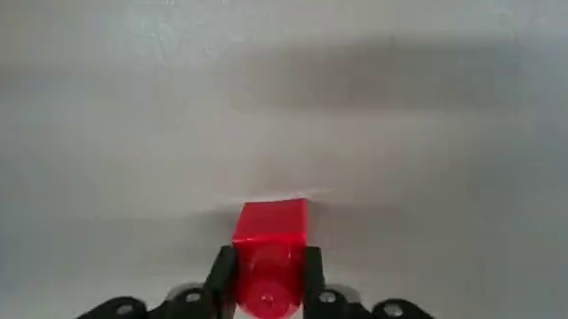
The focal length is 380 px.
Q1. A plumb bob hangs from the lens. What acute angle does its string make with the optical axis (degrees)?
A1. Around 16 deg

